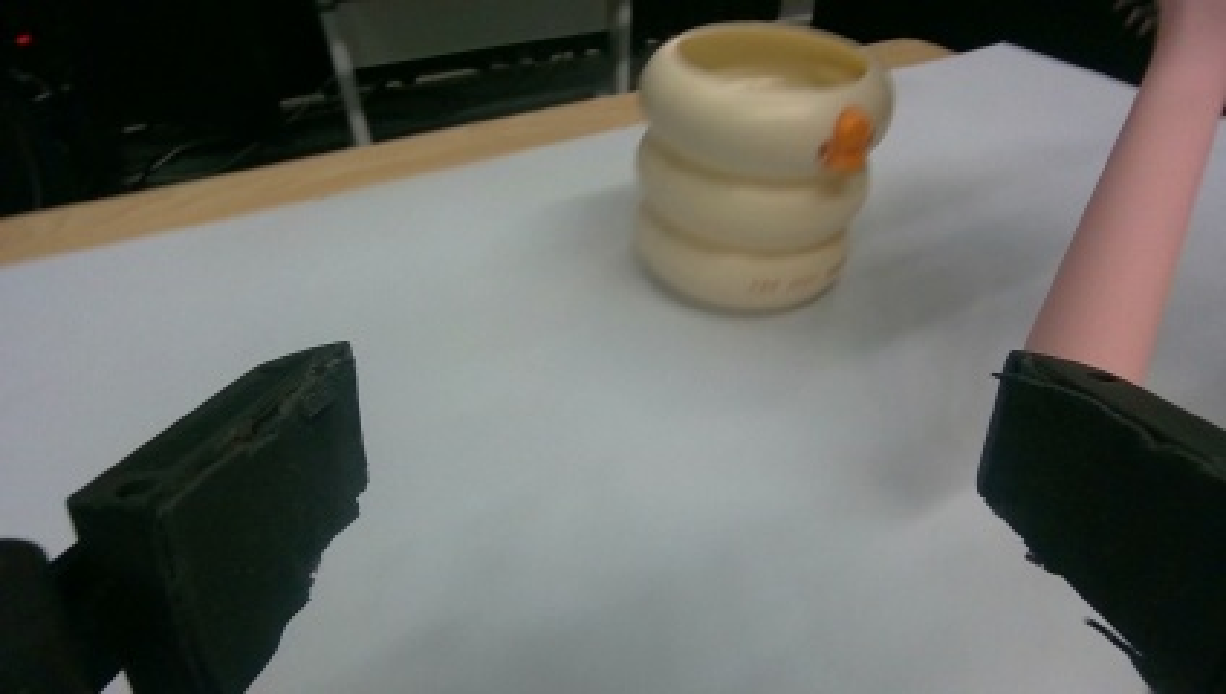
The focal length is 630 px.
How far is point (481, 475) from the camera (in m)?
0.222
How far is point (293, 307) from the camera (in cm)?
28.7
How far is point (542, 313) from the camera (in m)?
0.287
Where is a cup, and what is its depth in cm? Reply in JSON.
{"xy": [759, 174], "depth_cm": 23.9}
